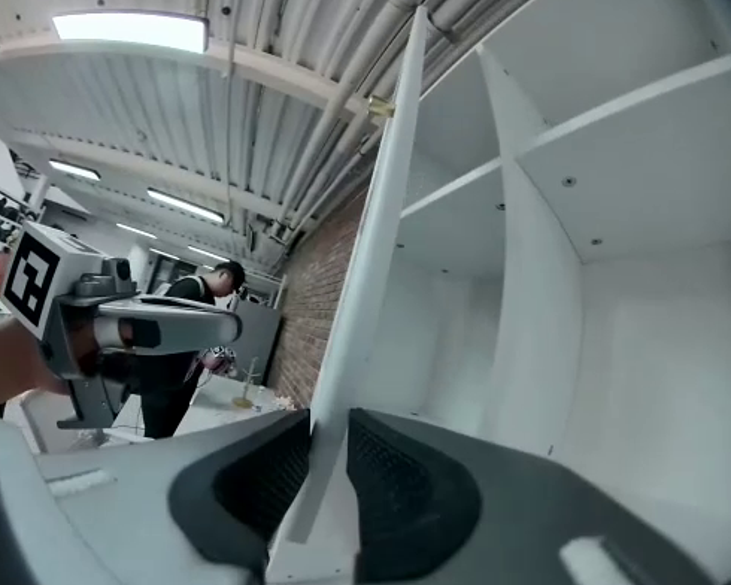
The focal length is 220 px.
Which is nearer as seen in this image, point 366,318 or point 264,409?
point 366,318

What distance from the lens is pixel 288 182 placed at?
8.383ft

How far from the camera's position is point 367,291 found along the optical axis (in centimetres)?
11.6

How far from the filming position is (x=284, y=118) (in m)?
1.608

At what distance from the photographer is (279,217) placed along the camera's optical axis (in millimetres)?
2552

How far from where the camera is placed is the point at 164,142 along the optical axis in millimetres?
1849

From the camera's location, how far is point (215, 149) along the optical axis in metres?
2.041

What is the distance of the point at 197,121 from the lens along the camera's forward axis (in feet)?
5.250

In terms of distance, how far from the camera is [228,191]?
2762 mm

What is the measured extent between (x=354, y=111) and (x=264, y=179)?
1896mm

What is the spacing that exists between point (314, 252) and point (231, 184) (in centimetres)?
180.7

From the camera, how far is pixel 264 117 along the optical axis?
5.236ft

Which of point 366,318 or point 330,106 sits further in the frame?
point 330,106

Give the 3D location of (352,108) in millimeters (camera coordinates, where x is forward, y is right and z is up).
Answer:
(1144, -41, 1098)

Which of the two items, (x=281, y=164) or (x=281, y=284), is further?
(x=281, y=284)

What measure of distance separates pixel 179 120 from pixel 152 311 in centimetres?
289.6

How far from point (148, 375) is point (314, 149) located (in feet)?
5.552

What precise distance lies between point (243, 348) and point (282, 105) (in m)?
2.427

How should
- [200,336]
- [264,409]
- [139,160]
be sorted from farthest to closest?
1. [139,160]
2. [264,409]
3. [200,336]

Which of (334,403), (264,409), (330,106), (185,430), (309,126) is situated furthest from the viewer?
(309,126)

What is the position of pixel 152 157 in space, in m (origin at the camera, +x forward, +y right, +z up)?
(2.118, -2.954, 2.029)

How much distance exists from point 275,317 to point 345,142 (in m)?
2.027

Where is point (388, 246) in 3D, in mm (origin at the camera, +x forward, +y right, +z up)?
(121, 13, 24)
